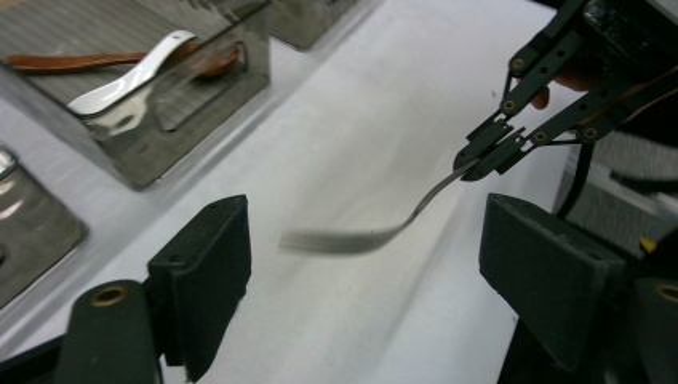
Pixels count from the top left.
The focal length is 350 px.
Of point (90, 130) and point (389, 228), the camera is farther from point (389, 228).
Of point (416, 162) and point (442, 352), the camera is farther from point (416, 162).
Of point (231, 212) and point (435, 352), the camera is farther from point (435, 352).
